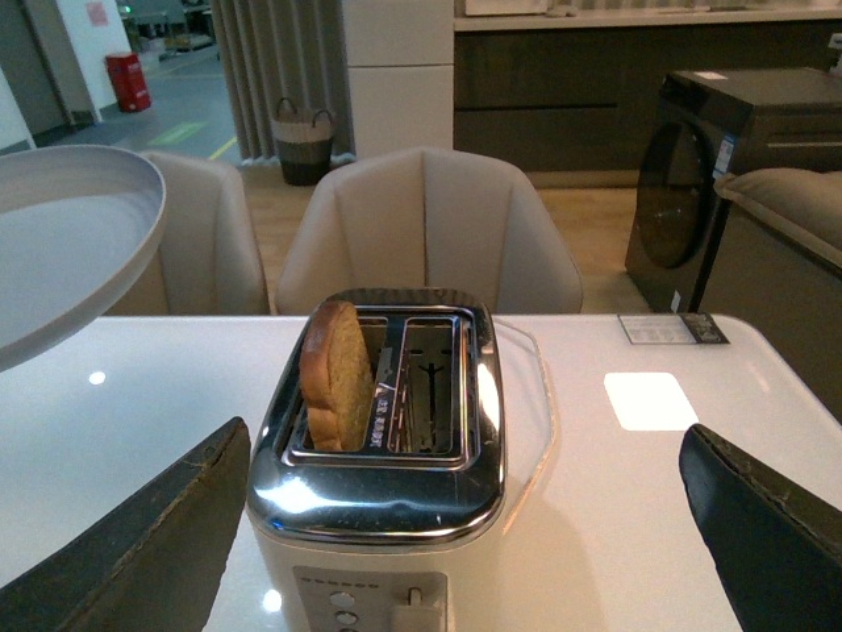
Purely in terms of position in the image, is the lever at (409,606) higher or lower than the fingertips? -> Lower
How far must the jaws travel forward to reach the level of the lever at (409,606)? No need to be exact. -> Approx. 10 centimeters
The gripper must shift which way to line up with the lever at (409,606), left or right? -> Left
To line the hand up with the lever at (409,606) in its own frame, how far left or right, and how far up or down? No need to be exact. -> 1 centimeter left, then 21 centimeters down
